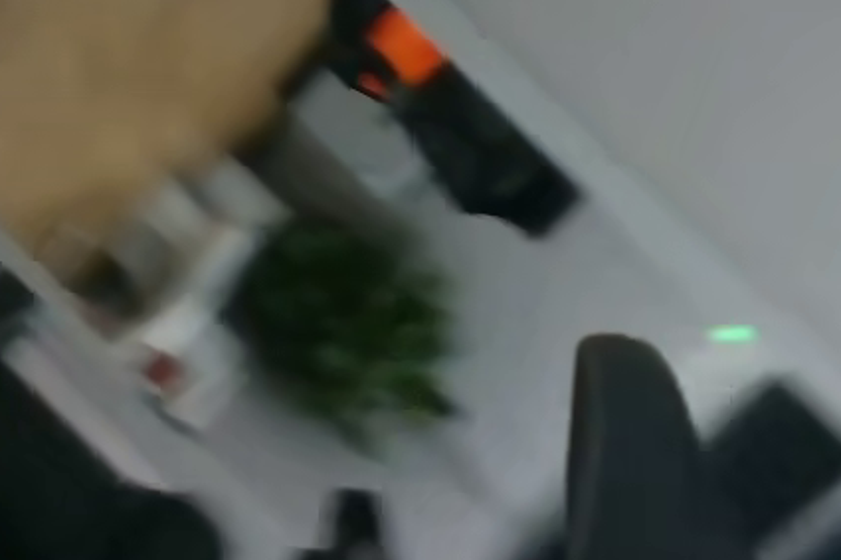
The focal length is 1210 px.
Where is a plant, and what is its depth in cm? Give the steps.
Pixel: (347, 323)
Edge pixels: (289, 223), (412, 422)
Apparent size = √((412 - 289)² + (422 - 223)²) = 234 px
True size ≈ 85.1 cm
Depth = focal length · true size / apparent size = 1210 · 85.1 / 234 = 440.0 cm
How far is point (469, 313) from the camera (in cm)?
429.1
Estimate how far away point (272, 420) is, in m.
4.63
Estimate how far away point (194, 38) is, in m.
3.55
